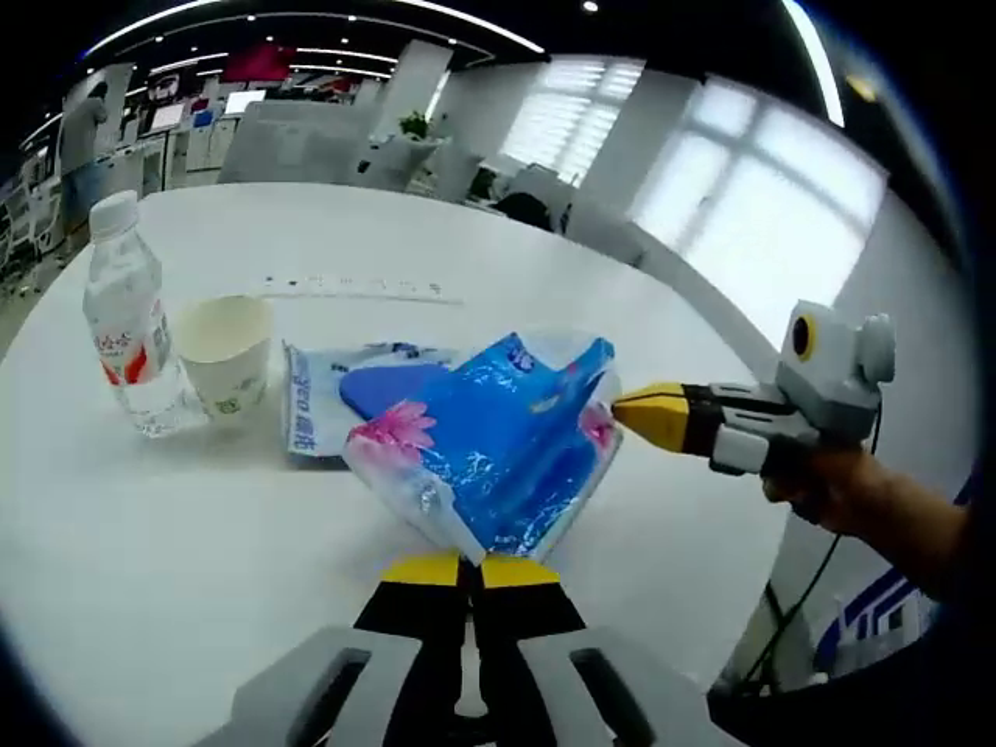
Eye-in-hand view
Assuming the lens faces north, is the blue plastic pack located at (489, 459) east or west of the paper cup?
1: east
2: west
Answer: 1
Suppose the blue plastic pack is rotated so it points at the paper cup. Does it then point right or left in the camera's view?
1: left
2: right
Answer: 1
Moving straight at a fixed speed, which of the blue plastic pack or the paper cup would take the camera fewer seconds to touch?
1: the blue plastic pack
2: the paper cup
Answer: 1
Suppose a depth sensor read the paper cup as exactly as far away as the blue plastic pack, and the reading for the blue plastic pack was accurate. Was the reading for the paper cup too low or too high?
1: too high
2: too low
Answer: 2
